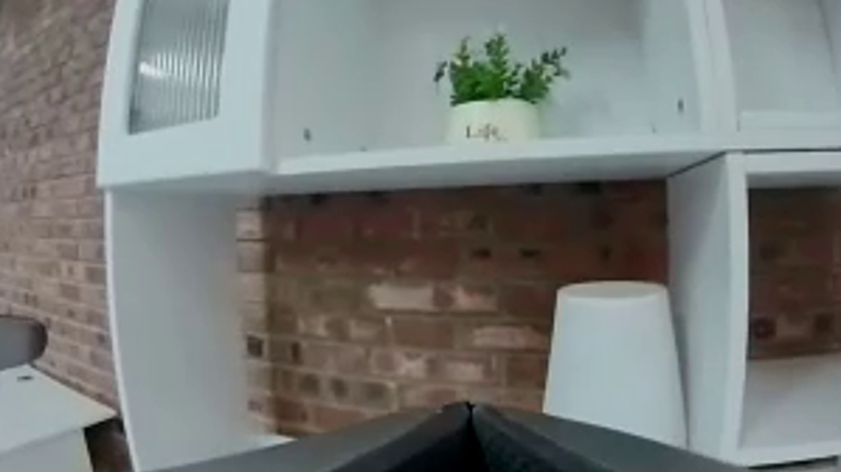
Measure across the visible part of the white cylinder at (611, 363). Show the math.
Real size ≈ 12.3 cm
Opposite edges: (549, 363), (676, 363)
Size in the image = 676 − 549 = 127 px
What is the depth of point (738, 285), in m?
0.299
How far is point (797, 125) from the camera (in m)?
0.287
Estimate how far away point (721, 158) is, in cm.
31.4
